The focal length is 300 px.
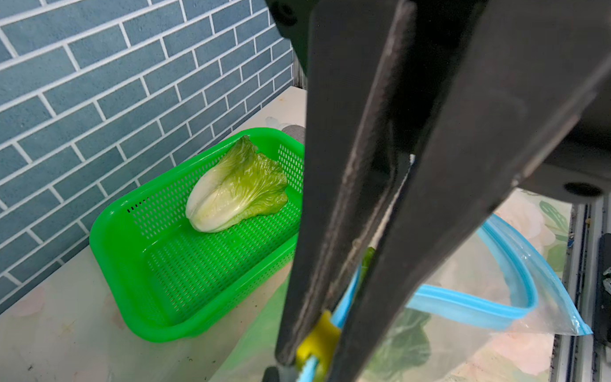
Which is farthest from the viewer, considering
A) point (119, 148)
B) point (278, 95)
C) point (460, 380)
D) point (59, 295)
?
point (278, 95)

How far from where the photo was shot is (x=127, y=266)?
0.43 metres

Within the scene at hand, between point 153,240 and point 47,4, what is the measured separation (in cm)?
34.9

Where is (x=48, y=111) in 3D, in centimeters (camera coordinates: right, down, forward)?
(-37.9, -11.0, 41.0)

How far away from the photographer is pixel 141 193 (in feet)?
1.55

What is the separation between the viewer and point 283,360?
7.6 centimetres

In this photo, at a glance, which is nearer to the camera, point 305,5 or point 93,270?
point 305,5

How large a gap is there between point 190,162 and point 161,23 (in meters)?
0.23

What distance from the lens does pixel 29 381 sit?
0.37 m

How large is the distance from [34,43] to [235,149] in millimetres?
304

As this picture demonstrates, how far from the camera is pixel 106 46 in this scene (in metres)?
0.45

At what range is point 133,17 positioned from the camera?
0.47 meters

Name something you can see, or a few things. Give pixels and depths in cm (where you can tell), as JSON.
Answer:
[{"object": "green mesh basket", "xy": [161, 285]}, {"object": "yellow slider", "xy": [318, 342], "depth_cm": 7.3}]

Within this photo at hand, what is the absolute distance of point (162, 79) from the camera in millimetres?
550

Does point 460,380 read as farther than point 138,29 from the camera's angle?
No

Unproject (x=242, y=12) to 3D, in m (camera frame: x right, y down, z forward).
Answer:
(-0.143, -0.369, 0.661)

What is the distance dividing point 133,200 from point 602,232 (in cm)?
78.1

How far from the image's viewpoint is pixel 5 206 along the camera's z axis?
1.316 ft
